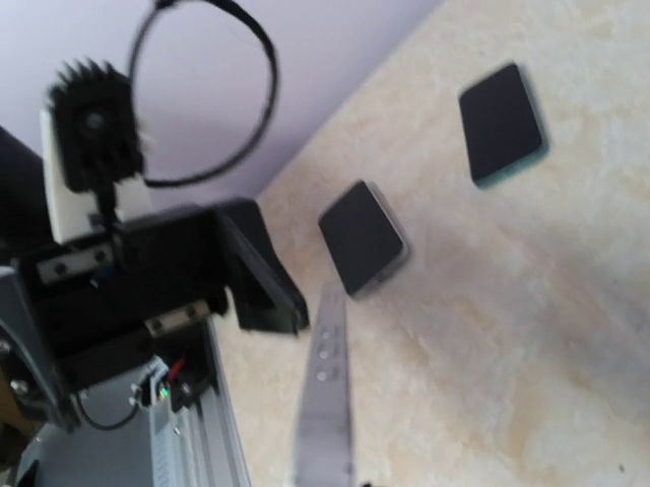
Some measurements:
sensor-to-surface at <580, 256> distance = 323 millimetres
extra camera distance the surface at <452, 208> compared to the surface at <621, 369> = 182 millimetres
camera distance the surface at <489, 252> minus the surface at <233, 289> = 117 millimetres
depth to the phone at pixel <364, 239> = 498 millimetres
viewer distance to the surface at <36, 204> = 269 millimetres
depth at the surface at <318, 299> = 506 millimetres
